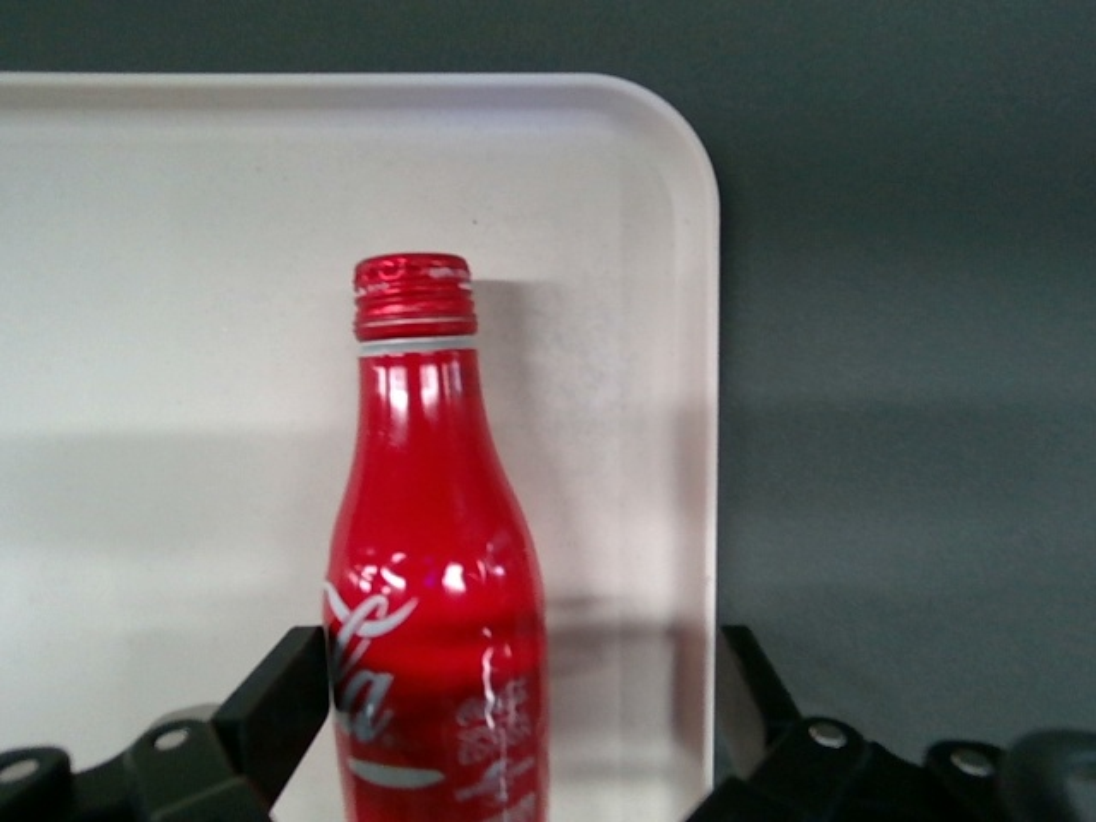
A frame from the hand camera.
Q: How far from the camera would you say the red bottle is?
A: around 13.5 cm
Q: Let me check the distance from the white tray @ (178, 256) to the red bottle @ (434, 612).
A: around 12.6 cm
